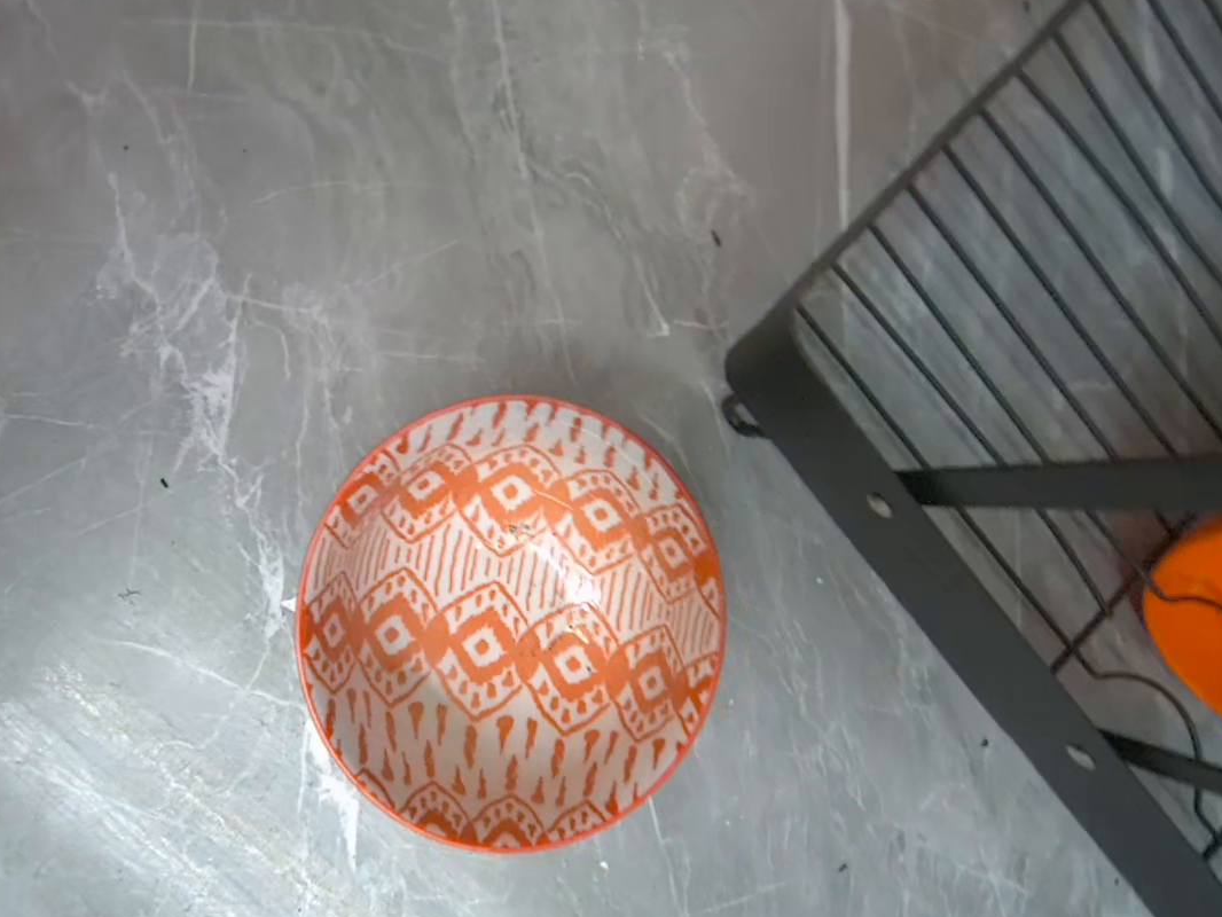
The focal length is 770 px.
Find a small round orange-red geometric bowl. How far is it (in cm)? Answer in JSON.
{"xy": [508, 595], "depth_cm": 25.0}
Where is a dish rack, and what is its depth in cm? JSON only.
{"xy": [1027, 379], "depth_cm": 28.3}
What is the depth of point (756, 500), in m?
0.274
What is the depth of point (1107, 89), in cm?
28.2
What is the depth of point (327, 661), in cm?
21.2
